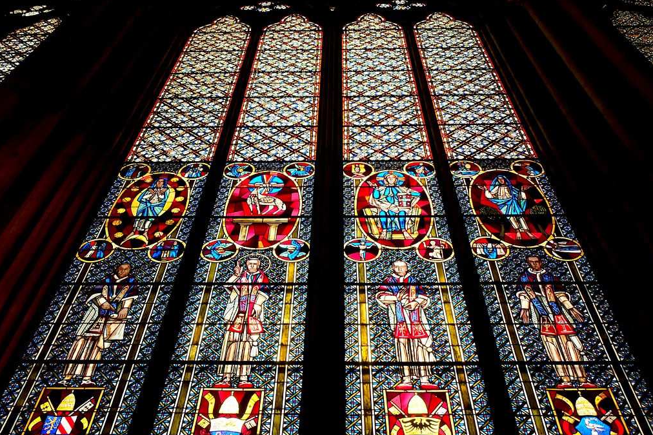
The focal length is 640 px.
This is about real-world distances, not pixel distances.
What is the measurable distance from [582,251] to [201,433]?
116 inches

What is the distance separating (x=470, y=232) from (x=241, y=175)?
80.6 inches

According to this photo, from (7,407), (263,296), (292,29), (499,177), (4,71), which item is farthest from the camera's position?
(292,29)

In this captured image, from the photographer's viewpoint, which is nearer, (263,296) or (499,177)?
(263,296)

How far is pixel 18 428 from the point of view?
342 centimetres

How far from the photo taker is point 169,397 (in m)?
3.60

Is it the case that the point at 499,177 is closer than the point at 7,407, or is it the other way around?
the point at 7,407

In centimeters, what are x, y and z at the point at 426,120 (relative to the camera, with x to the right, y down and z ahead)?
(100, -97, 634)

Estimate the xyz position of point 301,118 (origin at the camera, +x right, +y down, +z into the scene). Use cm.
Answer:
(-26, -101, 646)

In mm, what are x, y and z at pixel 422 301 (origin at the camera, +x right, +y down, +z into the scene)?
(627, 549, 4183)

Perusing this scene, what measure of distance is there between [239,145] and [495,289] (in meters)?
2.87

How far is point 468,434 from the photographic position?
338cm

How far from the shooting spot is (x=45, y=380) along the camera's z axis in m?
3.69

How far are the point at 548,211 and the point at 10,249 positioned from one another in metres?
3.92

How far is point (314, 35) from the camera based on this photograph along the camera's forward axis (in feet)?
27.6

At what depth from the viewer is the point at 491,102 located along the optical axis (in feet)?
21.9

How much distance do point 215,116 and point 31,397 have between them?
3.64 meters

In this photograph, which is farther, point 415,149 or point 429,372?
point 415,149

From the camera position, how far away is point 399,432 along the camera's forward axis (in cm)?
339

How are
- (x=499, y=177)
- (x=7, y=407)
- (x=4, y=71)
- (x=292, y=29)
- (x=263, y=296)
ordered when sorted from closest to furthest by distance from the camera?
(x=7, y=407)
(x=263, y=296)
(x=499, y=177)
(x=4, y=71)
(x=292, y=29)

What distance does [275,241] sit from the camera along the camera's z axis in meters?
4.77

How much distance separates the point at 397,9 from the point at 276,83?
268 cm

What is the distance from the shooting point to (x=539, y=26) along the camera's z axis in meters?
6.45
